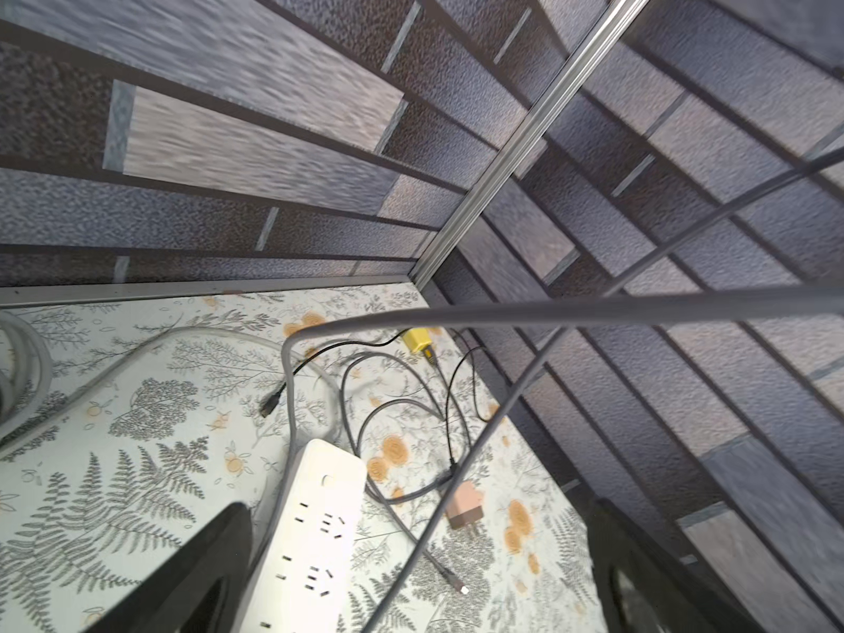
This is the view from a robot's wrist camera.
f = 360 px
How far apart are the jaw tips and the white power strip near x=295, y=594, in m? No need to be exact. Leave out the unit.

0.26

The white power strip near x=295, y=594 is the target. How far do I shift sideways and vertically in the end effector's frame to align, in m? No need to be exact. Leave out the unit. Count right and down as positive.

-0.09, 0.22

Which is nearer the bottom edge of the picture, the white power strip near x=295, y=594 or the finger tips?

the white power strip near x=295, y=594

